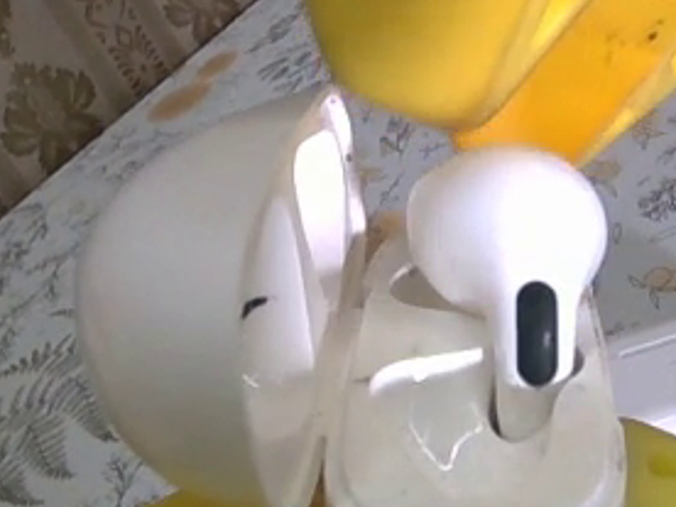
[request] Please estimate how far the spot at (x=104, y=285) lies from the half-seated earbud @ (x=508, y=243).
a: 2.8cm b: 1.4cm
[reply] a: 2.8cm
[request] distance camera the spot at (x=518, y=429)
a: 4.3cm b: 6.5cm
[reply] b: 6.5cm
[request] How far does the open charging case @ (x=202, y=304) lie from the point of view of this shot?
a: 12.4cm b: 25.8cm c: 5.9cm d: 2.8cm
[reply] c: 5.9cm
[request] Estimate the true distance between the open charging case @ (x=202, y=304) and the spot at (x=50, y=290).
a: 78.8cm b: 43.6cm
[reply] b: 43.6cm
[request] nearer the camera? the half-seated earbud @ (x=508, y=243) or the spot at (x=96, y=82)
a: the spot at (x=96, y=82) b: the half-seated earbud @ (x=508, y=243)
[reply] b: the half-seated earbud @ (x=508, y=243)
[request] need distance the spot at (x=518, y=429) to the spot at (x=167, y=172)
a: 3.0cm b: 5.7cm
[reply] a: 3.0cm
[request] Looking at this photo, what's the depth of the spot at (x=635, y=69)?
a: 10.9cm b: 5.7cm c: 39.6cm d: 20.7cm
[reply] a: 10.9cm
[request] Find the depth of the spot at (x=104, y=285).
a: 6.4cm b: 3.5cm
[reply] a: 6.4cm
